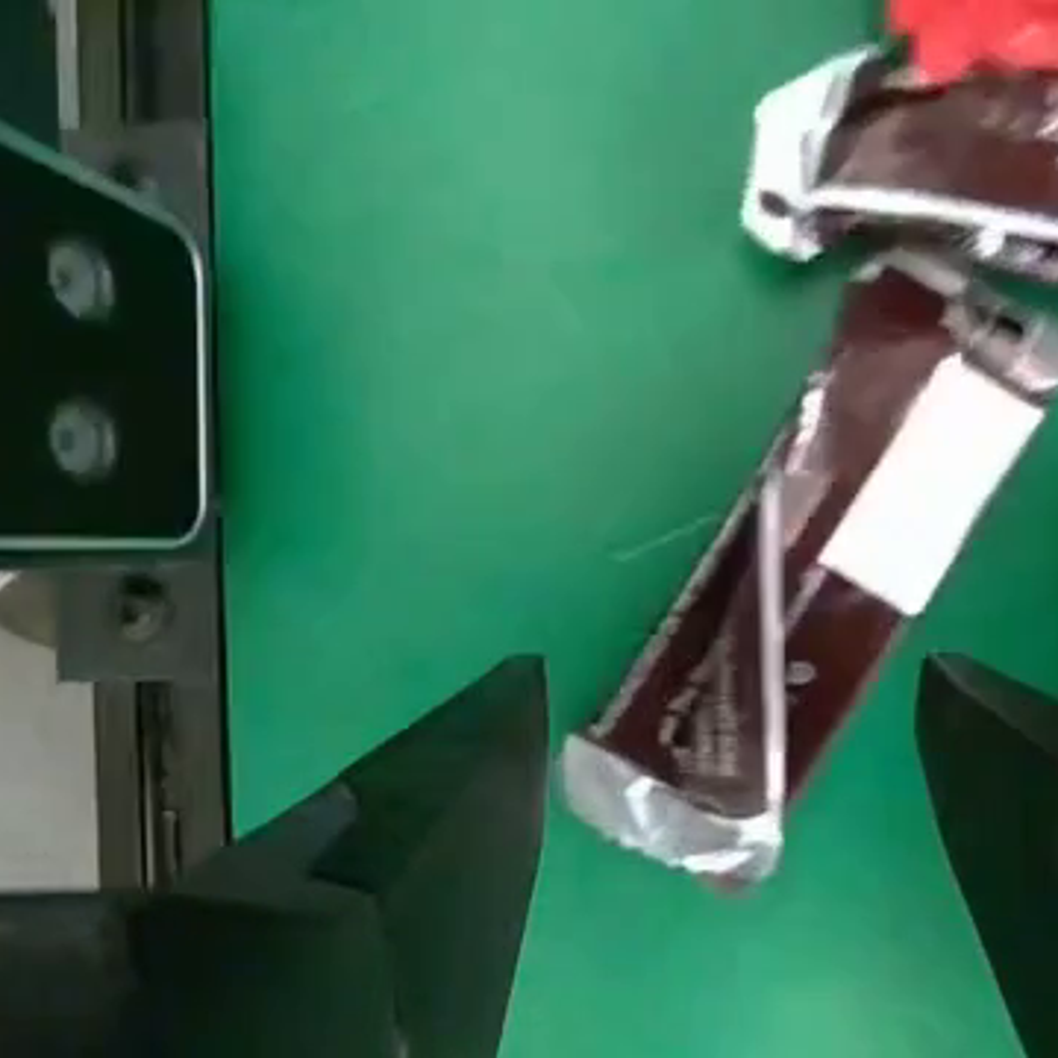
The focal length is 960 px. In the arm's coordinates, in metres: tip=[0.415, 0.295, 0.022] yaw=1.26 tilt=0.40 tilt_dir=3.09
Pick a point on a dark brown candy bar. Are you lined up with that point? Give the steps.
Dark brown candy bar: pixel (806, 601)
Spot straight below the gripper: (751, 683)
Offset right in the picture ~ 0.007 m
Offset up in the picture ~ 0.010 m
Picture right, in the arm's axes = (cos(yaw), sin(yaw)) = (cos(1.26), sin(1.26)) = (0.306, 0.952)
Picture up, in the arm's axes = (-sin(yaw), cos(yaw)) = (-0.952, 0.306)
Move = offset right * picture right + offset up * picture up = 0.007 * (0.306, 0.952) + 0.010 * (-0.952, 0.306) = (-0.007, 0.010) m
Goal = tip + move = (0.415, 0.295) + (-0.007, 0.010) = (0.408, 0.305) m
Length of the move = sqrt((-0.007)**2 + 0.010**2) = 0.012 m
Lined up (within 0.02 m)? 0.012 < 0.02, so yes
